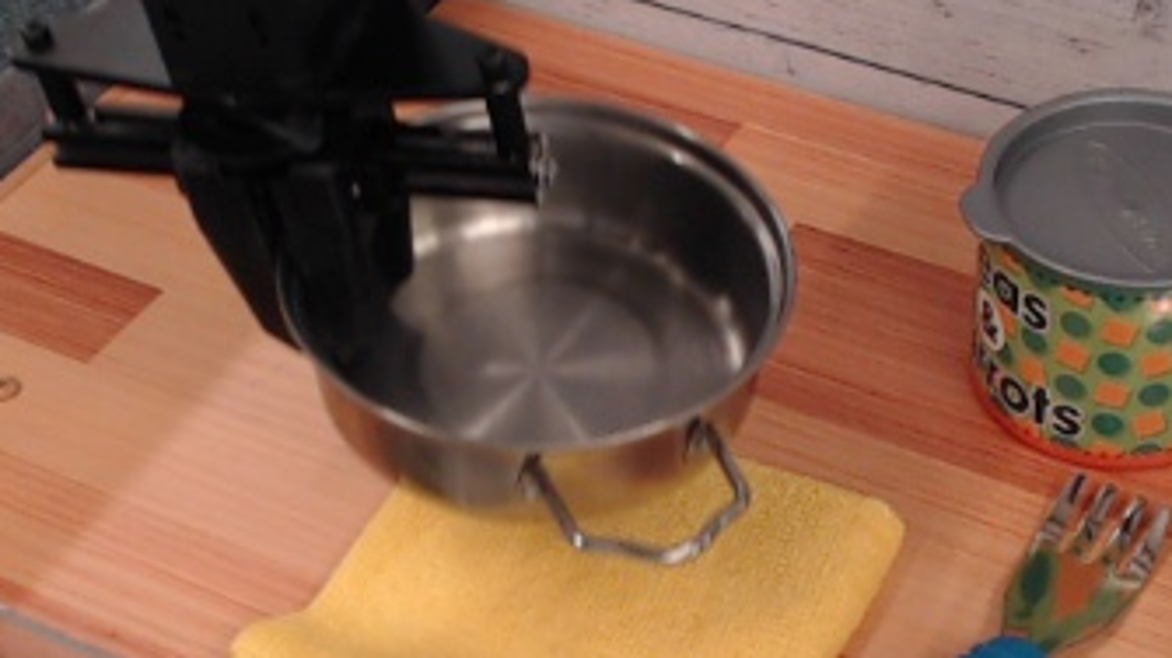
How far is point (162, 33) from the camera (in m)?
0.38
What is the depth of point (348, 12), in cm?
39.9
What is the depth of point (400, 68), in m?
0.39
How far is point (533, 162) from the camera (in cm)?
40.0
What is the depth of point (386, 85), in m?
0.39
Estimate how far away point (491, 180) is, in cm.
39.9
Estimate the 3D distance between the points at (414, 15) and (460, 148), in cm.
2.7
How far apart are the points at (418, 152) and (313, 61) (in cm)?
2.6
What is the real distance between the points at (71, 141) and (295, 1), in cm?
7.0
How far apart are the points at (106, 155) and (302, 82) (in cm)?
5.8
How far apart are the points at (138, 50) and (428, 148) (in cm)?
5.8
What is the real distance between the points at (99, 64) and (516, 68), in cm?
8.2
